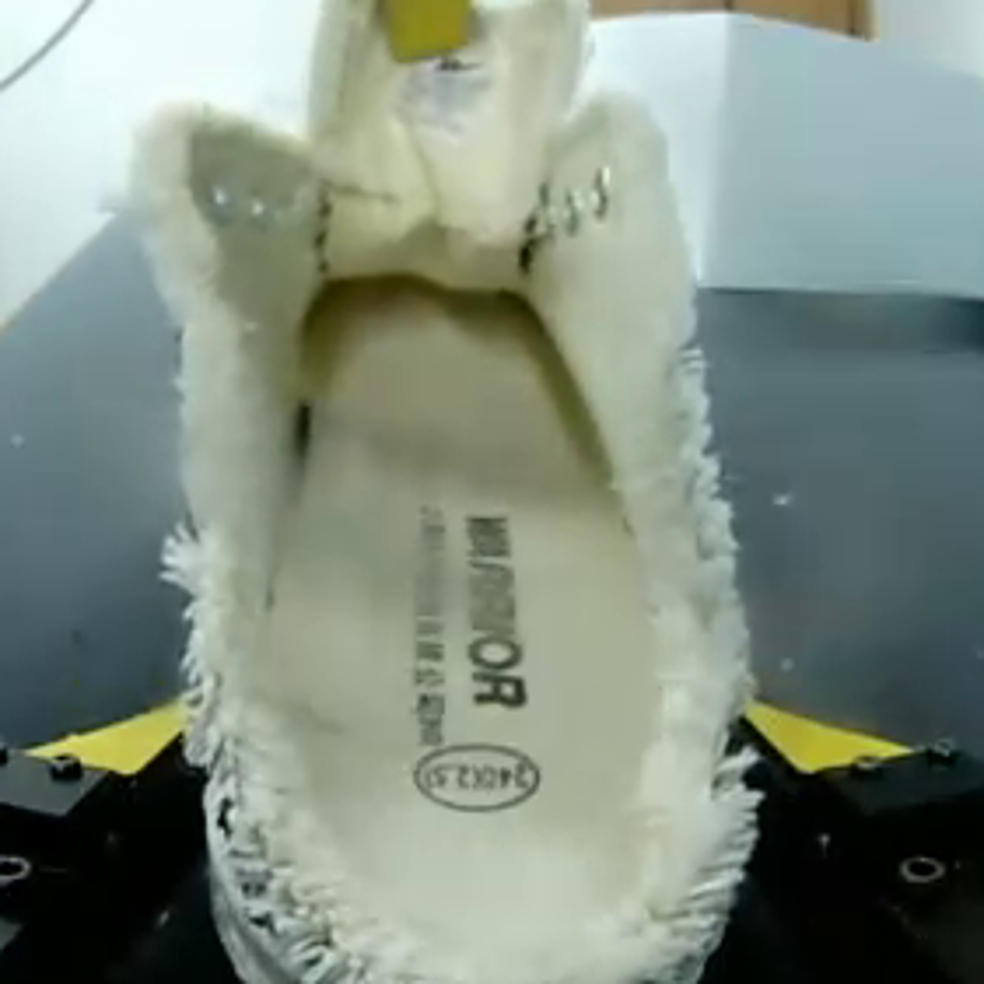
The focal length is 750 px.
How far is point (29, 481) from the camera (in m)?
0.199
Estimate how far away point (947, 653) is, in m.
0.142
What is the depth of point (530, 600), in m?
0.125
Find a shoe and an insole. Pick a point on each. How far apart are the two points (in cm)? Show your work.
Shoe: pixel (453, 565), depth: about 13.0 cm
Insole: pixel (453, 653), depth: about 11.7 cm
Offset in the image plane: about 1.2 cm
Depth offset = 13.0 - 11.7 = 1.3 cm
Distance = sqrt(offset in the image plane^2 + depth offset^2) = sqrt(1.2^2 + 1.3^2) = 1.8 cm
